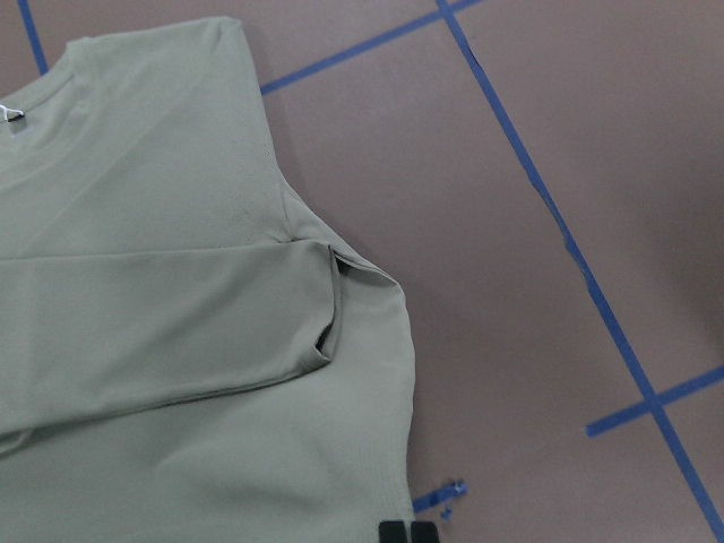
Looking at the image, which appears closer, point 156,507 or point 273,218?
point 156,507

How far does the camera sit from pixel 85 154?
1.661ft

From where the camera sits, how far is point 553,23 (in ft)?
1.638

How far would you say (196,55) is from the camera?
20.44 inches

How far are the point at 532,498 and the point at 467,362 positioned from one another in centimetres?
11.4

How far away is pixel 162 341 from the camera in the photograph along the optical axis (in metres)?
0.440

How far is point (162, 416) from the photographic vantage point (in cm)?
41.9

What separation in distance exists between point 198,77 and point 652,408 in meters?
0.502

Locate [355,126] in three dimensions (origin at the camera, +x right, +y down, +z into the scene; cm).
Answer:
(-0.7, -13.6, 49.3)

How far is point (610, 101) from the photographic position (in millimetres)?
477

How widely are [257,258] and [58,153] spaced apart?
237 mm

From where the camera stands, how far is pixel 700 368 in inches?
16.50

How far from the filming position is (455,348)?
17.28 inches

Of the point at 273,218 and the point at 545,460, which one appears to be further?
the point at 273,218

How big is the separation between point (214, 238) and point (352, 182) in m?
0.135

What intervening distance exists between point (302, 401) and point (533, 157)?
293 mm

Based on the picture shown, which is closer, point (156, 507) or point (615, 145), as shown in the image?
point (156, 507)

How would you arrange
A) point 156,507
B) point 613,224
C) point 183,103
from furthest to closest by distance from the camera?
point 183,103 > point 613,224 > point 156,507

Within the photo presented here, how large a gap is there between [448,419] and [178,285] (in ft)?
0.835

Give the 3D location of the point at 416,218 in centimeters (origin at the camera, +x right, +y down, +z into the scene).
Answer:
(4.8, -4.6, 46.8)

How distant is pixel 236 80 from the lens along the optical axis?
1.648ft

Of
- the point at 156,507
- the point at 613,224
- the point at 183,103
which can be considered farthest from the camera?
the point at 183,103

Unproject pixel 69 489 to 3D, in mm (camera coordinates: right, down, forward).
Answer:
(-232, 173, 411)
